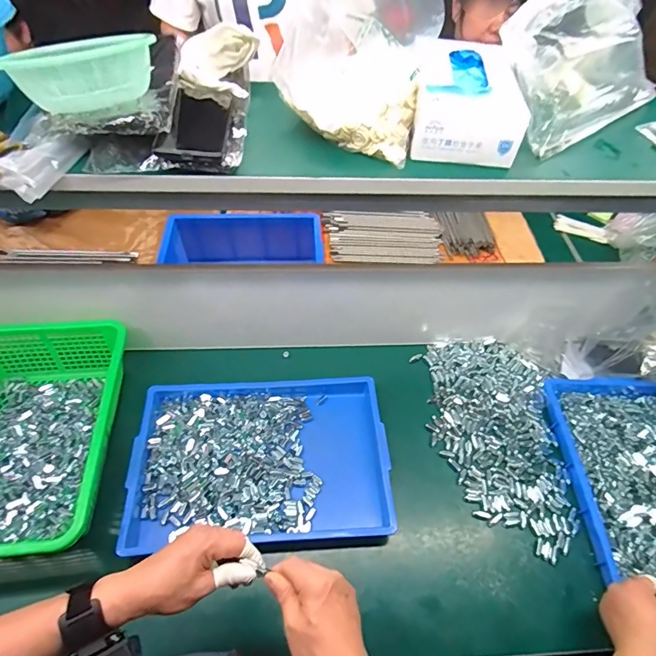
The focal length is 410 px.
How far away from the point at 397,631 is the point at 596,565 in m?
0.34

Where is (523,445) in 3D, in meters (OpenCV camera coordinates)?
(0.370, 0.225, 0.753)

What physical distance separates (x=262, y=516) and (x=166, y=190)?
495mm

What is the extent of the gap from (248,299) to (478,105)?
1.607 ft

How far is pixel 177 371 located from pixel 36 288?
28.1 cm

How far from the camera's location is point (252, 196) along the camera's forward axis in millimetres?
526

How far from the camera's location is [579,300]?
796 mm

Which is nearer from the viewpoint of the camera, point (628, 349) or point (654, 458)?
point (654, 458)

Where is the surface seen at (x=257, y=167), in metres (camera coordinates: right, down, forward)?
(-0.083, -0.186, 0.501)

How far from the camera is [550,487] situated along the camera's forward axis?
70.3cm

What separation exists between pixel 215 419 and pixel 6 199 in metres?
0.43

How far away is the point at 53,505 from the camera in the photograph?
1.998 ft

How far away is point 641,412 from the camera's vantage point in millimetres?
781

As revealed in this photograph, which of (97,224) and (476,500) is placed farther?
(97,224)

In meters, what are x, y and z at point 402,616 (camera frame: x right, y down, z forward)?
(0.113, 0.436, 0.586)

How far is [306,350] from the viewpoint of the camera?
2.839 feet

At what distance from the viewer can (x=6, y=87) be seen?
535 millimetres

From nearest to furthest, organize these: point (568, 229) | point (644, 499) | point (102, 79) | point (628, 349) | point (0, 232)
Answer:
point (102, 79)
point (644, 499)
point (628, 349)
point (0, 232)
point (568, 229)

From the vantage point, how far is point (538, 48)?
54.6cm

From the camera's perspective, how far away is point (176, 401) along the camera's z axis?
768 mm

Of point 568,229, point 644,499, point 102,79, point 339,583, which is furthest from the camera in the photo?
point 568,229

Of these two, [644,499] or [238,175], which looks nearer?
[238,175]

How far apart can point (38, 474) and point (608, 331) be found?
1.10 meters
